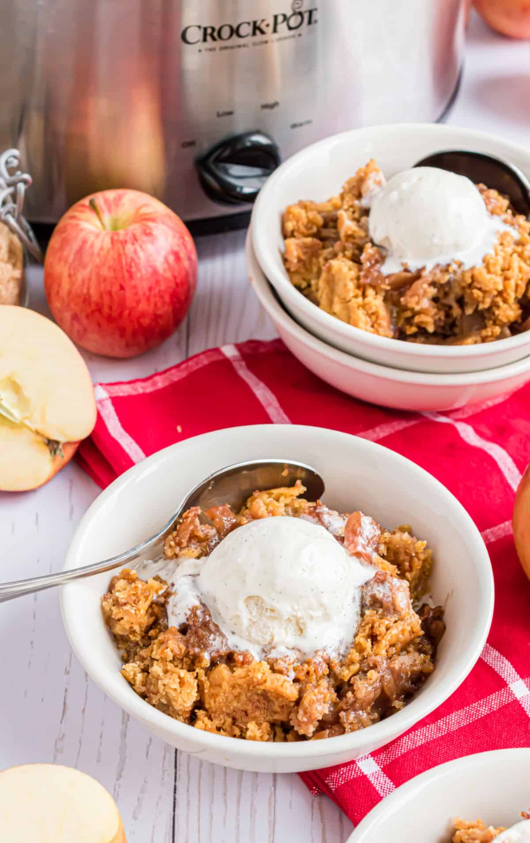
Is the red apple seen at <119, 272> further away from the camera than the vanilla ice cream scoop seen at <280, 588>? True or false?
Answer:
True.
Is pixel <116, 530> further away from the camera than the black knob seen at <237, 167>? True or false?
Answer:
False.
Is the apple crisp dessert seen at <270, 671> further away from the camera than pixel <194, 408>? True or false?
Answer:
False.
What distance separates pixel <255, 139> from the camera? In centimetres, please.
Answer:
66 cm.
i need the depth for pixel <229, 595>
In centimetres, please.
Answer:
50 cm.
